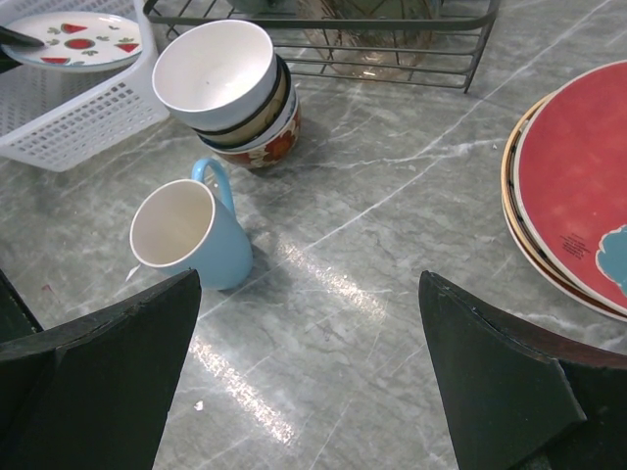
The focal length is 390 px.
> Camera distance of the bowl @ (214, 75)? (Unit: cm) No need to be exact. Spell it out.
Thirty-eight centimetres.
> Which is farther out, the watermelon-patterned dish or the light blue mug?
The watermelon-patterned dish.
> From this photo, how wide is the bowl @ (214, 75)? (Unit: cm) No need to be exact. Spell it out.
Twelve centimetres.
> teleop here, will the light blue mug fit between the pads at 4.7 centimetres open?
No.
